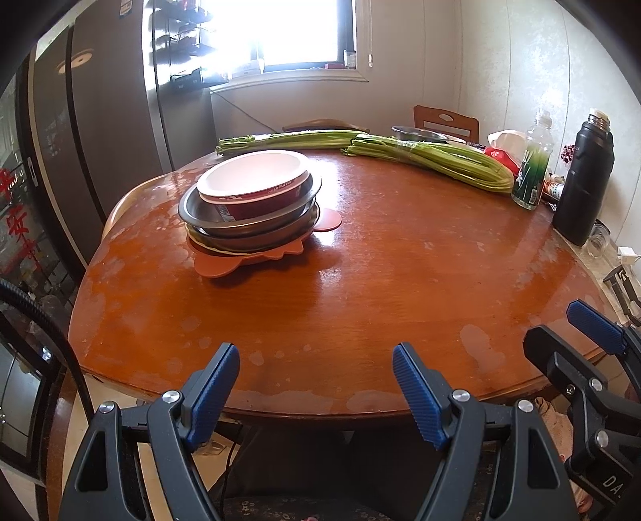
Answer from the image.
Which is at less depth: pixel (387, 156) or the round wooden table at (360, 280)?
A. pixel (387, 156)
B. the round wooden table at (360, 280)
B.
Which is at less depth: pixel (288, 413) or pixel (441, 128)?
A. pixel (441, 128)
B. pixel (288, 413)
B.
Which is at less depth: pixel (169, 413) or pixel (433, 84)?
A. pixel (433, 84)
B. pixel (169, 413)
B.
Which is at less depth: pixel (469, 157) or pixel (141, 354)?
A. pixel (141, 354)
B. pixel (469, 157)
A.
distance pixel (288, 413) and the round wooden table at (360, 280)
A. 81 mm
B. 134 mm
B.
